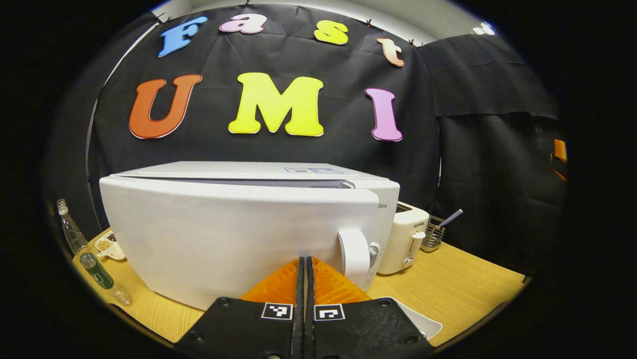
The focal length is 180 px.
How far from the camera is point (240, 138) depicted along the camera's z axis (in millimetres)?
527

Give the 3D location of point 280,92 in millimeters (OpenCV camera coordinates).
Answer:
(-139, -366, 563)

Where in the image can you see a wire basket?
(434, 234)

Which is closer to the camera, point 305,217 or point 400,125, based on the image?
point 305,217

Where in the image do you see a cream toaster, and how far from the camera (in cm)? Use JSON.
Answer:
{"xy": [402, 238], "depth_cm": 28.4}

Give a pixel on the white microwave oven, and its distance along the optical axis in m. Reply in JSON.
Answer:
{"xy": [249, 222], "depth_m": 0.122}

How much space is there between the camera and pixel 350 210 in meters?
0.143

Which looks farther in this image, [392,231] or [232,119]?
[232,119]

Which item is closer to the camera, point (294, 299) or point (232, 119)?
point (294, 299)

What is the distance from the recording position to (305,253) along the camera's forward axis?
0.138m

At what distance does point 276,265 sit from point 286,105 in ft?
1.939

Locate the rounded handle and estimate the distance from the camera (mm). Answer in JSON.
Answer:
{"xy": [354, 257], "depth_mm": 123}

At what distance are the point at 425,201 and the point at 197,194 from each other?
0.954 metres

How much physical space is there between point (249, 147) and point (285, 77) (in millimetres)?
340

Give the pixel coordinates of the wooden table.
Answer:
(460, 288)

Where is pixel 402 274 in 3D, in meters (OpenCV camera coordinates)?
(0.192, 0.241, 0.307)

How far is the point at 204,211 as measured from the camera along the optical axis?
0.367ft

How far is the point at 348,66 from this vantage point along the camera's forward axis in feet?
2.086

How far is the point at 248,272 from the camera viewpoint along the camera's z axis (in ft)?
0.421

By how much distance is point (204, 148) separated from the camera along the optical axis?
1.572 ft

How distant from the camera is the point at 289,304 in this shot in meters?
0.065

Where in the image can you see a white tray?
(424, 325)

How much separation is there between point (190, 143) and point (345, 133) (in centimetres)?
55.8
